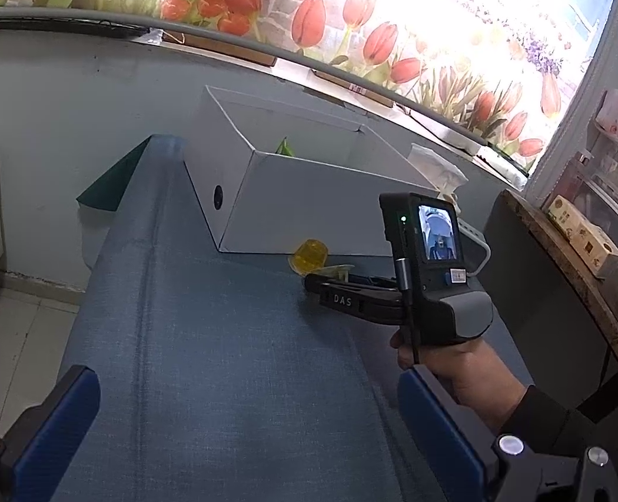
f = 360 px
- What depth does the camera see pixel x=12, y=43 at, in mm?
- Pixel x=12, y=43 sits about 431 millimeters away.
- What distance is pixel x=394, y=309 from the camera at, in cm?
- 26.9 centimeters from the camera.
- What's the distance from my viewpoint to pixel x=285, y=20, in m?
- Maybe 0.539 meters.
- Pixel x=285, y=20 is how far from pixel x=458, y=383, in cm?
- About 59.6 centimeters, straight-line.
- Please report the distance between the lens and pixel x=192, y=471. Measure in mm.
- Looks like 195 millimeters.
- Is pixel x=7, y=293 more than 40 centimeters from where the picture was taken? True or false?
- true
